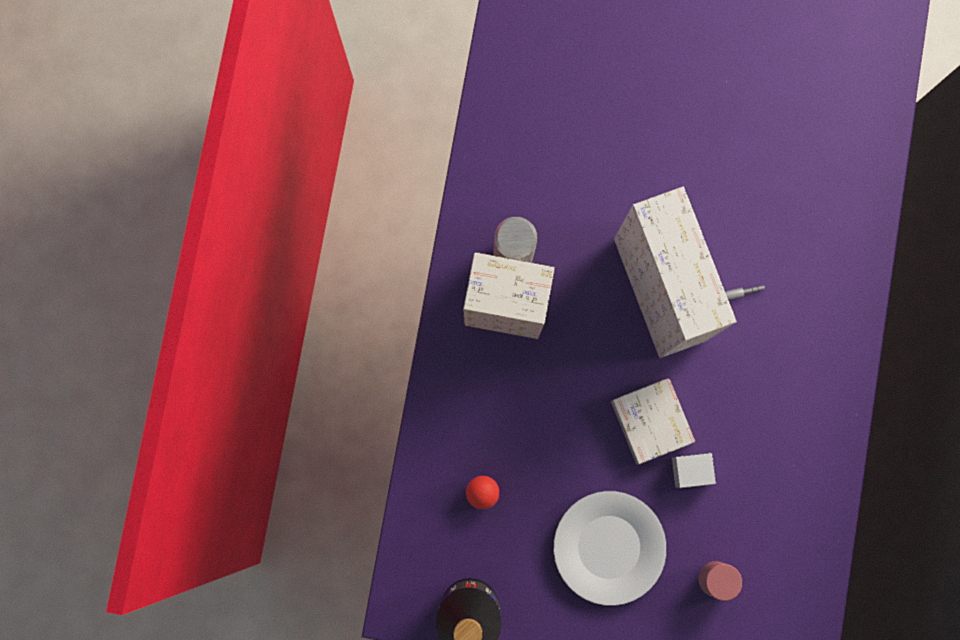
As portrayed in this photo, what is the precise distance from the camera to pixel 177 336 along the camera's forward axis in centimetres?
162.6

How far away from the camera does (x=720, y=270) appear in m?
1.752

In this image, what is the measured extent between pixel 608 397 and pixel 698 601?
287mm

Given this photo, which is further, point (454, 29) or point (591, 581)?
point (454, 29)

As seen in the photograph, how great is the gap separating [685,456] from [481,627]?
0.394 metres

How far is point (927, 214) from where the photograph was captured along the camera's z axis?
2.069 metres

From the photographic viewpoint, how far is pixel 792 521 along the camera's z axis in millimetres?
1711

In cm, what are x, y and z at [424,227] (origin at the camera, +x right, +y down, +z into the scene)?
(-11.3, -18.8, 267.2)

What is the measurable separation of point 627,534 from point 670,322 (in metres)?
0.309

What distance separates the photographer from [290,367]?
2.536 meters

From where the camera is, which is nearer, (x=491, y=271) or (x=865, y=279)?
(x=491, y=271)

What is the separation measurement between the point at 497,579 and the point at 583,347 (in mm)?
323

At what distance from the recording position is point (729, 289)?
1748 mm

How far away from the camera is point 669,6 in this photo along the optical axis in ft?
5.893

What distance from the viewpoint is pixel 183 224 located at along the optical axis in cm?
267.2

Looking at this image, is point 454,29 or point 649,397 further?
point 454,29

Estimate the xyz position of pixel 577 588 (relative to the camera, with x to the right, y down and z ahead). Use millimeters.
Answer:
(125, 345, 1684)
